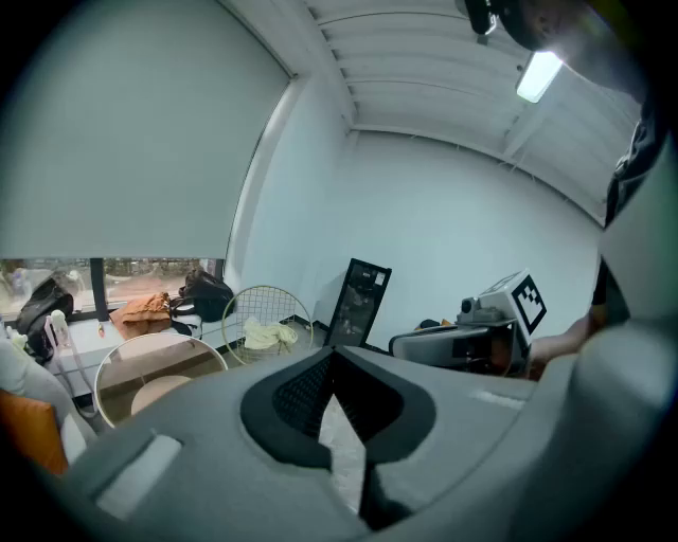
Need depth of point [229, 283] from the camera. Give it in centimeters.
The camera is 118.8 cm from point [229, 283].
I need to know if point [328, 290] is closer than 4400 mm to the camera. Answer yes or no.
yes
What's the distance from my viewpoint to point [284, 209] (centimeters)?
About 134.2 cm from the camera.
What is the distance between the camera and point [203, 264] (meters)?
Estimated at 1.166 m.
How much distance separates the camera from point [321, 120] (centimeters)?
It's roughly 129.9 cm from the lens.
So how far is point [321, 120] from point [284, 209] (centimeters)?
Somewhere around 105.8 cm.
